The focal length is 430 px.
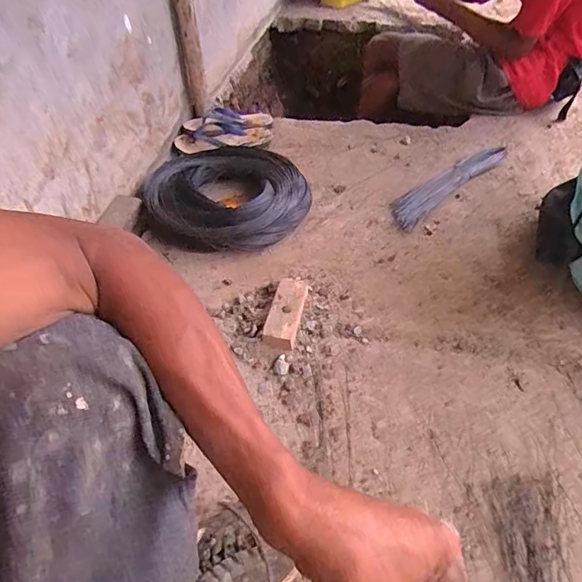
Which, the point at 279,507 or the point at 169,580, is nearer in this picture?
the point at 279,507

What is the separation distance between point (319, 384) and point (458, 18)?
102.2 centimetres

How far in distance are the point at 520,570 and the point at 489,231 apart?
0.624m

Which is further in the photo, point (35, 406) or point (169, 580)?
point (169, 580)

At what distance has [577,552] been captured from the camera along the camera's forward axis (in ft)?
1.763

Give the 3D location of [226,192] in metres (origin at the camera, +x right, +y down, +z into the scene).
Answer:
(-0.151, -0.229, 0.998)

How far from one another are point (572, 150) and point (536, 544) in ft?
3.202

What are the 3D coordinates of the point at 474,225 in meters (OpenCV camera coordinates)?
(0.400, -0.143, 0.934)

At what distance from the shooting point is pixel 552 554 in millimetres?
535

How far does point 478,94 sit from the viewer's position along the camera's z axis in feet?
3.886

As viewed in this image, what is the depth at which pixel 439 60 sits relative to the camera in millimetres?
1207

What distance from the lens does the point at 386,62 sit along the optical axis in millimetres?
1259

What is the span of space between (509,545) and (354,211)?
26.84 inches

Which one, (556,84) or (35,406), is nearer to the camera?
(35,406)

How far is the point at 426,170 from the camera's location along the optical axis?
42.18 inches

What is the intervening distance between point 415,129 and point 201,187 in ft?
2.069

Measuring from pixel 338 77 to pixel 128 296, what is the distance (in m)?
1.907

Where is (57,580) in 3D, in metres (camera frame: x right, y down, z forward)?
(-0.125, 0.155, 0.229)

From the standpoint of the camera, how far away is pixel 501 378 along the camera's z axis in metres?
0.703

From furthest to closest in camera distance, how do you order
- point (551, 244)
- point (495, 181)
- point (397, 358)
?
point (495, 181)
point (551, 244)
point (397, 358)

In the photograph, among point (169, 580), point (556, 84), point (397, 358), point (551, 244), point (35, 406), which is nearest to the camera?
point (35, 406)

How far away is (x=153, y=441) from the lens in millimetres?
254

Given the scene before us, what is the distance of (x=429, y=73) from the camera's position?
1.230 meters
